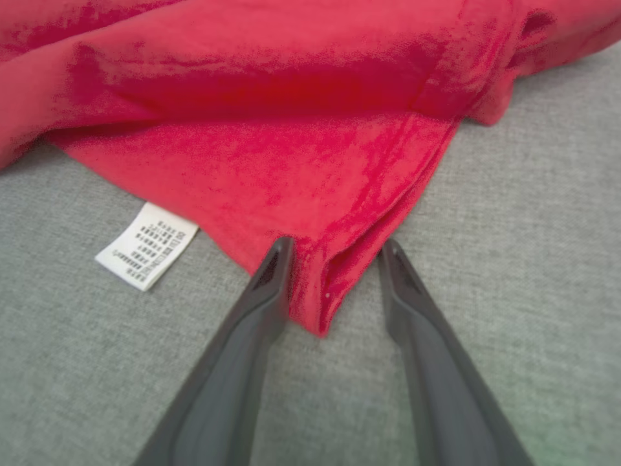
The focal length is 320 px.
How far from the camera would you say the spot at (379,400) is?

Approximately 7.8 cm.

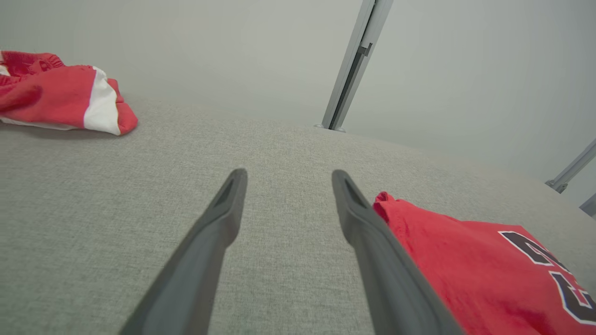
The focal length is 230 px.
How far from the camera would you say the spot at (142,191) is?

Approximately 21.1 cm.

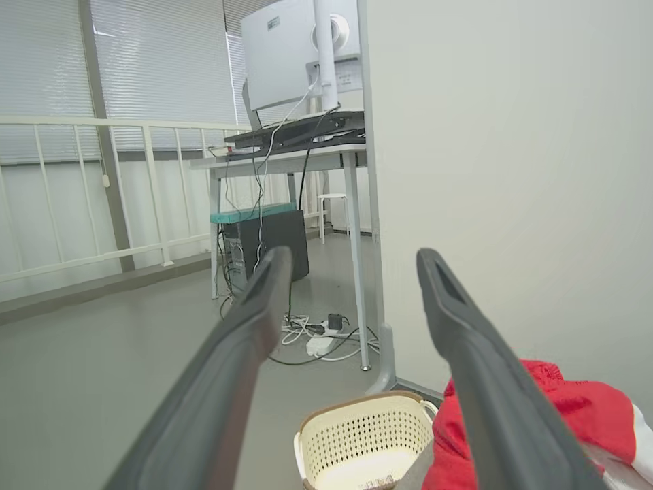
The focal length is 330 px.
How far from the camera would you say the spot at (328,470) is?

Approximately 71.6 cm.

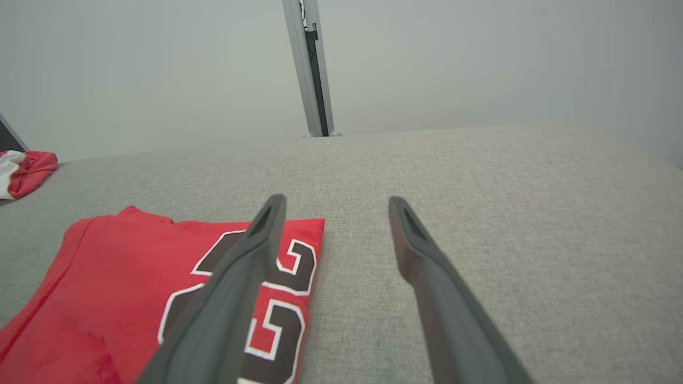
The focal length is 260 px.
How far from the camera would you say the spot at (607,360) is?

Approximately 12.8 cm.

